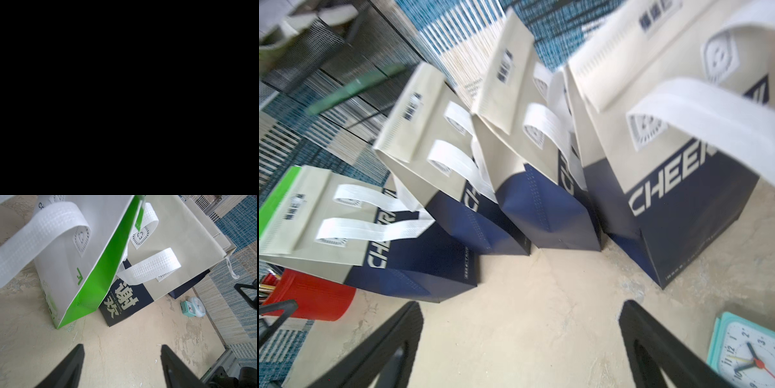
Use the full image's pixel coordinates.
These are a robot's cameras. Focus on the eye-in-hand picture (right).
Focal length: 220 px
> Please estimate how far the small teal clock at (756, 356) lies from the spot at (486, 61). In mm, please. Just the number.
655
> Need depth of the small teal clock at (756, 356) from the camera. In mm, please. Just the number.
193
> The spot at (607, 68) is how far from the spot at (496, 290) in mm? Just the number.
358
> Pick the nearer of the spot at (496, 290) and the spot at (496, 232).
spot at (496, 232)
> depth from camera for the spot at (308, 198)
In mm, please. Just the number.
272
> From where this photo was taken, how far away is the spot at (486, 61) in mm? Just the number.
561
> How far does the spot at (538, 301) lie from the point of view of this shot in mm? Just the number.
338
